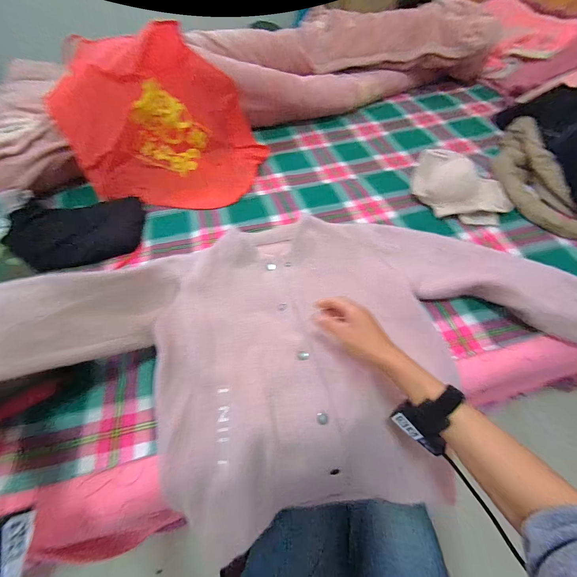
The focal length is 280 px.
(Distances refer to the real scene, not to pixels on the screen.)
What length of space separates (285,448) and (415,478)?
223mm

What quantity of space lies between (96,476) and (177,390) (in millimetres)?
158

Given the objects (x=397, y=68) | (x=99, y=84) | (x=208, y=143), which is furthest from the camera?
(x=397, y=68)

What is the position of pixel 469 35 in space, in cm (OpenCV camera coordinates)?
(60.1, -83.9, 94.3)

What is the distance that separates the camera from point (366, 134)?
921 millimetres

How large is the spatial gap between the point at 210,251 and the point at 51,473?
43.9cm

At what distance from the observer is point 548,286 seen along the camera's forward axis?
513 mm

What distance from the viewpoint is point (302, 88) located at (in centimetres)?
91.2

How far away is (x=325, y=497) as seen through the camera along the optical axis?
45.4 centimetres

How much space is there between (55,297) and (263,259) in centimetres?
34.7

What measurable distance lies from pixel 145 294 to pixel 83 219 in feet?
0.963

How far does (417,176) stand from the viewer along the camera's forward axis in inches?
28.31

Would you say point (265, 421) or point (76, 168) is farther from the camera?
point (76, 168)

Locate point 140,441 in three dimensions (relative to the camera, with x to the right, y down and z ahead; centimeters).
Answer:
(-22.7, 23.5, 43.6)

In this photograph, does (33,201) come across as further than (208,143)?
No

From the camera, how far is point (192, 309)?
520mm

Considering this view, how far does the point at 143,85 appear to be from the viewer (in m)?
0.700

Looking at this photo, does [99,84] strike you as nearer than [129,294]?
No

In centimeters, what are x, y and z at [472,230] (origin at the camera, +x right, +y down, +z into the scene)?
(42.3, -13.2, 65.4)

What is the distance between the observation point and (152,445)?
1.396ft

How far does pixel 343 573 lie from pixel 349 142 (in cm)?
101.4

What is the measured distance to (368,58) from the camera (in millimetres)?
991

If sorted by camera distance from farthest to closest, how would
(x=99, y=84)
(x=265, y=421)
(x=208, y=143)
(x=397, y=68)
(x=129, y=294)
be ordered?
(x=397, y=68)
(x=208, y=143)
(x=99, y=84)
(x=129, y=294)
(x=265, y=421)
